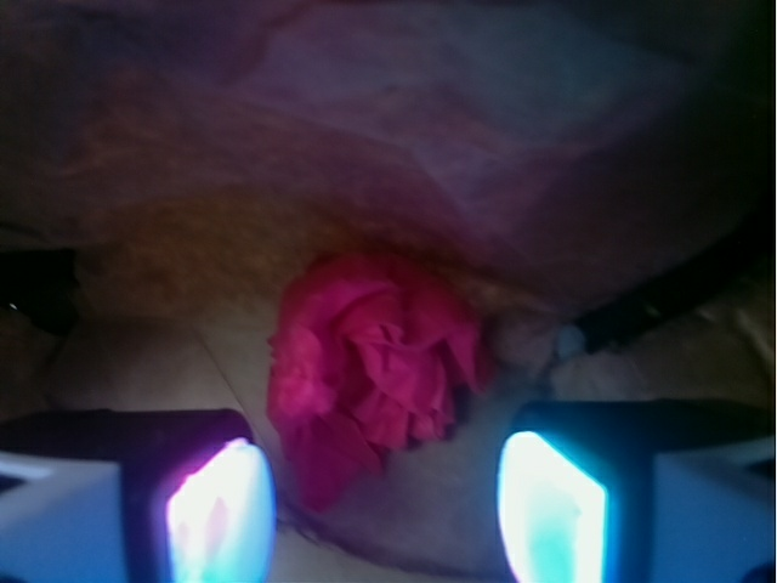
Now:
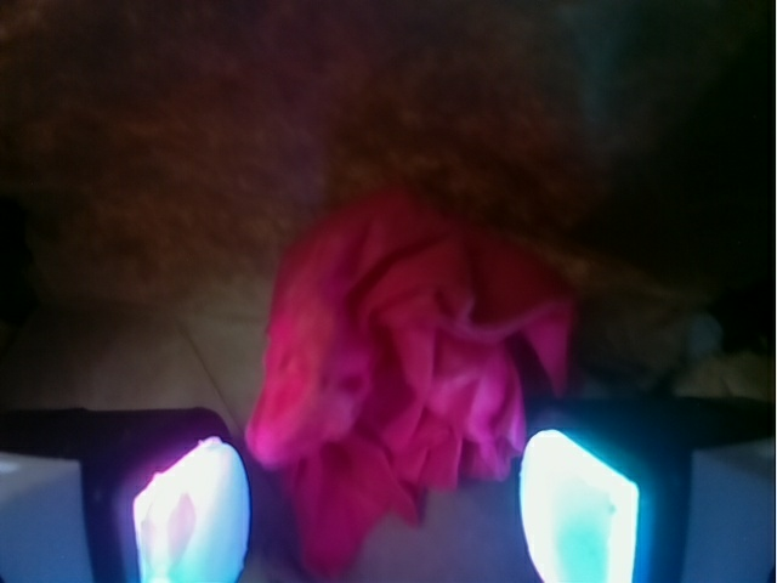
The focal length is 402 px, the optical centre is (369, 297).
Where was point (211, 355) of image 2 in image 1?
[222, 356]
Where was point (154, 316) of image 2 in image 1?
[176, 327]
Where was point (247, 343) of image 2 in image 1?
[249, 346]
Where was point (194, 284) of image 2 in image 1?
[207, 302]
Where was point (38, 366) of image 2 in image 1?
[83, 368]
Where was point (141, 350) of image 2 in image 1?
[166, 353]
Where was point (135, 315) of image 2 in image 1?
[160, 326]
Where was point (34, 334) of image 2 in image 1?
[78, 343]
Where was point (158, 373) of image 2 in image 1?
[180, 371]
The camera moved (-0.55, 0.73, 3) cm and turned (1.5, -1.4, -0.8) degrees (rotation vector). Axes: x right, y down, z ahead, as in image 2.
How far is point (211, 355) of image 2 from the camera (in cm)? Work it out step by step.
In image 1: (222, 356)
Lens distortion: small
Corrected for the turn = (222, 356) rotated by (-1.5, 1.4, 0.8) degrees = (232, 364)
Disparity in x = 232 - 211 = 21 px
Pixels from centre = 232 - 369 = -137 px
Depth = (focal length × move right - pixels from centre × move ahead) / disparity = (402 × (-0.55) - (-137) × 3) / 21 = (-221.1 - (-411)) / 21 = 189.9 / 21 = 9.0 cm
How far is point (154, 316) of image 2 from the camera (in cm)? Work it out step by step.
In image 1: (176, 327)
Lens distortion: small
Corrected for the turn = (176, 327) rotated by (-1.5, 1.4, 0.8) degrees = (187, 335)
Disparity in x = 187 - 154 = 33 px
Pixels from centre = 187 - 369 = -182 px
Depth = (focal length × move right - pixels from centre × move ahead) / disparity = (402 × (-0.55) - (-182) × 3) / 33 = (-221.1 - (-546)) / 33 = 324.9 / 33 = 9.8 cm
